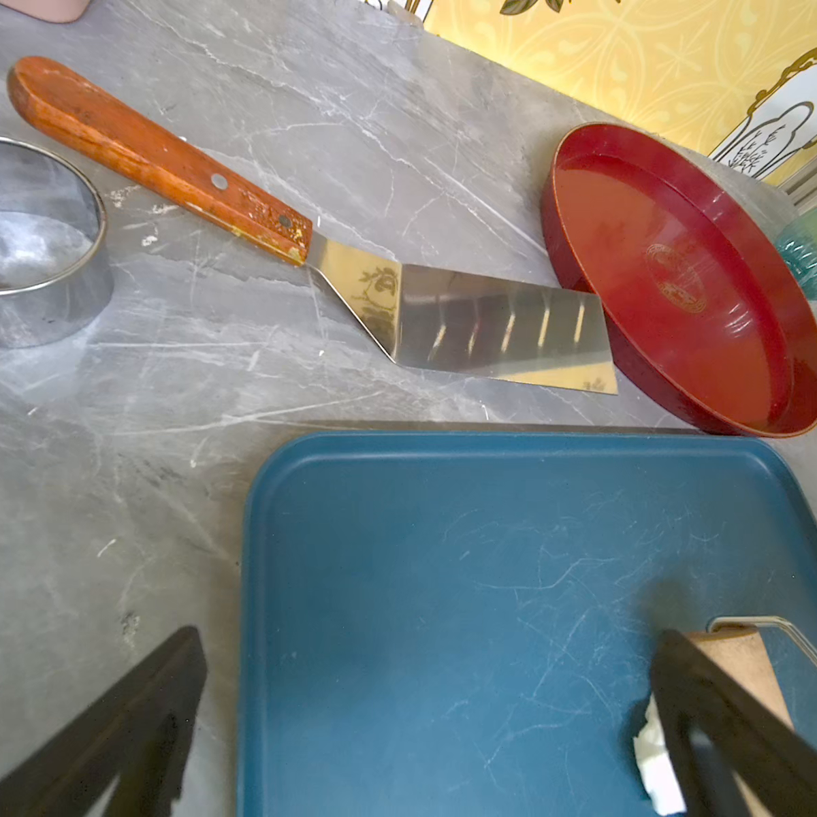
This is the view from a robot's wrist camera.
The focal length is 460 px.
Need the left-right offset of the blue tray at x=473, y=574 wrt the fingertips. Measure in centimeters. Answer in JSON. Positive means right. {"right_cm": 2.5}
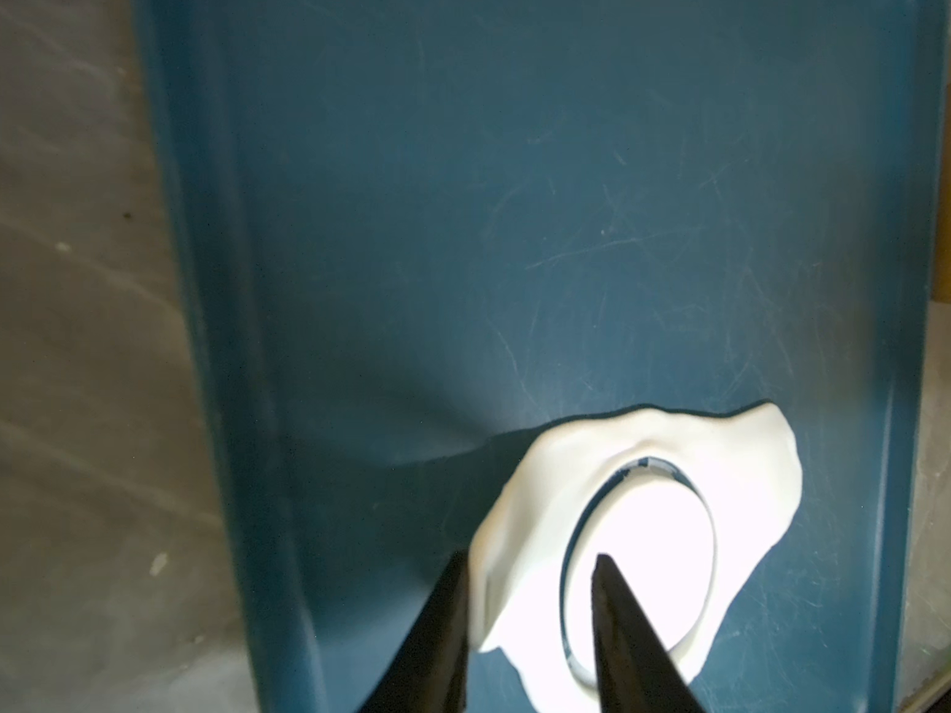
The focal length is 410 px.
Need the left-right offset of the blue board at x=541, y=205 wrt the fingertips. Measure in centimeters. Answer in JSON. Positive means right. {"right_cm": 0.4}
